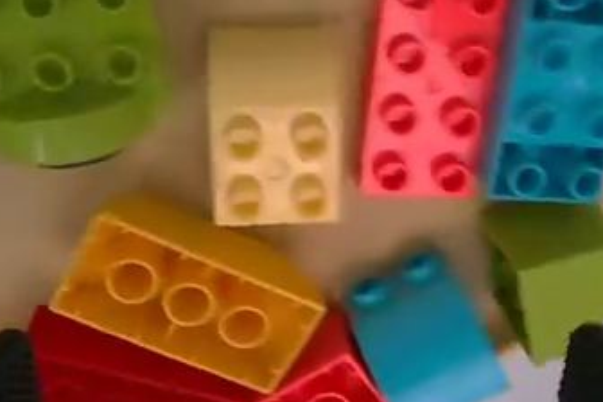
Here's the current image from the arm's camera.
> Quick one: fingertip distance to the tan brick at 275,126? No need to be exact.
8 cm, roughly.
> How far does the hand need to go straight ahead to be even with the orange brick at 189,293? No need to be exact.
Something like 8 cm.
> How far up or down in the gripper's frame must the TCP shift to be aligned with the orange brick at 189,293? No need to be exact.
Shift 6 cm down.
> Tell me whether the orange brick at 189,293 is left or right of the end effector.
For the orange brick at 189,293, it's left.
